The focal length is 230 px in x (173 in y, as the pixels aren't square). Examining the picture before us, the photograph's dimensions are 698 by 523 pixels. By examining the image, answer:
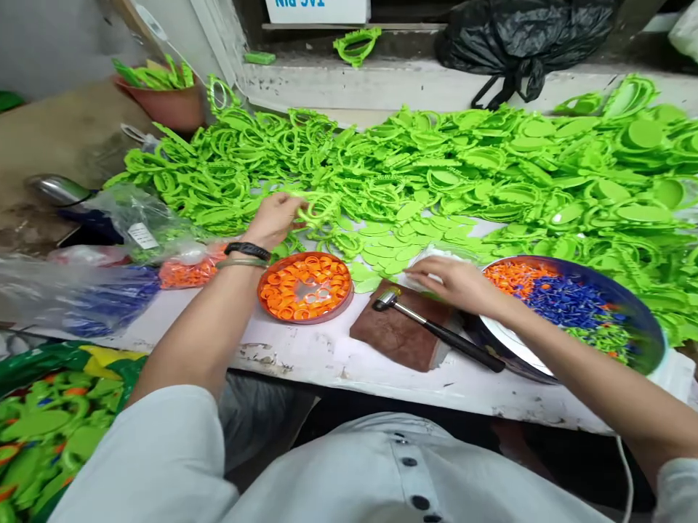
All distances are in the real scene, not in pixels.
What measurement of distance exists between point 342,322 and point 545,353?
0.286 m

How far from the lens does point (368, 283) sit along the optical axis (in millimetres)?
443

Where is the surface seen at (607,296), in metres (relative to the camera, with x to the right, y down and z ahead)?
(0.482, 0.087, 0.407)

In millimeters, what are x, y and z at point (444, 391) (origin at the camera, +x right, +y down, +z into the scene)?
(144, 261, 338)

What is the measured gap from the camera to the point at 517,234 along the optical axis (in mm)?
479

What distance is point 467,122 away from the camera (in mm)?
507

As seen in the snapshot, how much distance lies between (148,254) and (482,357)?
645 mm

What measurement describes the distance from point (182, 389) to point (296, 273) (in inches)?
11.22

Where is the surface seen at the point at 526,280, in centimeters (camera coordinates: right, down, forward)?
(34.7, 5.0, 43.1)

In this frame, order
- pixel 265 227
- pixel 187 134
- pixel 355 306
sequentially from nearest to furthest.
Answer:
pixel 265 227, pixel 355 306, pixel 187 134

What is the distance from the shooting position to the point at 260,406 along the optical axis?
1.919 ft

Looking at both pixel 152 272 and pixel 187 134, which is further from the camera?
pixel 187 134

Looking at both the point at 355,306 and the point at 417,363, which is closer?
the point at 417,363

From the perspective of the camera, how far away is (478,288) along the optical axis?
26.0 cm

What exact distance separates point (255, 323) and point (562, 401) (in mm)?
512

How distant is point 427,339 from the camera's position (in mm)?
353

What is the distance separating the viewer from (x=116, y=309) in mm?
410

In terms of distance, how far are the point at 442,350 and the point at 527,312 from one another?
0.504 ft

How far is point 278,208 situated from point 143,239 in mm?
315

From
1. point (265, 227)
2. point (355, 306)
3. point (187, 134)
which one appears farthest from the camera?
point (187, 134)

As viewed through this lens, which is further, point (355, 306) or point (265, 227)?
point (355, 306)

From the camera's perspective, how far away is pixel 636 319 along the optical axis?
365mm

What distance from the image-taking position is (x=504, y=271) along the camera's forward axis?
43.6cm
